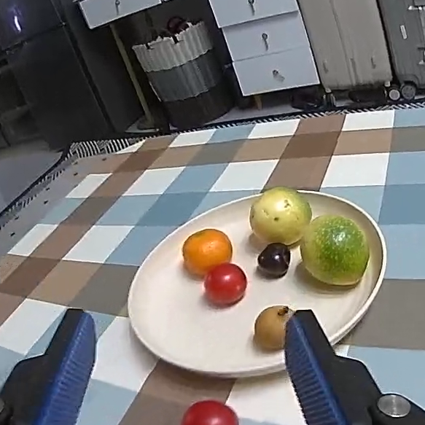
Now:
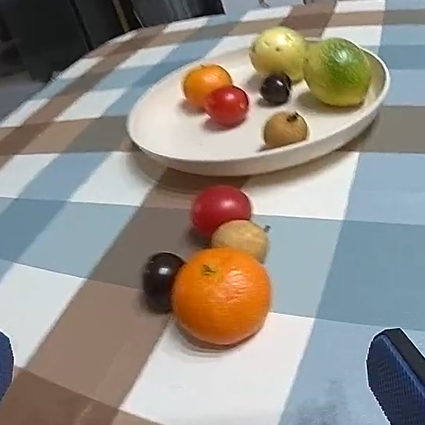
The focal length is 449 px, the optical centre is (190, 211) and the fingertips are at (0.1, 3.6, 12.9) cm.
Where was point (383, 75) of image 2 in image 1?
[380, 253]
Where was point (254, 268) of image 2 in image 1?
out of view
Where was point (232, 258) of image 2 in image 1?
out of view
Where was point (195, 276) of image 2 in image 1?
out of view
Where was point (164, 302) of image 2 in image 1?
out of view
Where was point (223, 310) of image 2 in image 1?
out of view
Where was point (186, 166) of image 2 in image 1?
[180, 366]
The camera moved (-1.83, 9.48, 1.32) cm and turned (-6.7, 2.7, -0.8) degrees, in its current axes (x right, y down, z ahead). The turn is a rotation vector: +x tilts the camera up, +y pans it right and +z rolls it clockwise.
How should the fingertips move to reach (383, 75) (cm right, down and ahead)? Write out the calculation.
In image 1: (380, 253)
Lens distortion: too large to triangulate
Depth ≈ 28.9 cm
Right of the camera ≈ 13.8 cm
Down from the camera ≈ -9.7 cm
Offset = (right, down, depth) - fingertips = (13.8, -9.7, 28.9) - (0.1, 3.6, 12.9) = (13.7, -13.3, 16.0) cm
Between the fingers? no
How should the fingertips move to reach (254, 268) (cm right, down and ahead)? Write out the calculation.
In image 1: out of view, so can't triangulate
Depth ≈ 18.1 cm
Right of the camera = (x - centre x) × depth / focal length = (254 - 190) × 18.1 / 449 = 2.6 cm
Down from the camera = (y - centre y) × depth / focal length = (268 - 211) × 18.1 / 449 = 2.3 cm
Offset = (right, down, depth) - fingertips = (2.6, 2.3, 18.1) - (0.1, 3.6, 12.9) = (2.5, -1.3, 5.2) cm
Between the fingers? no
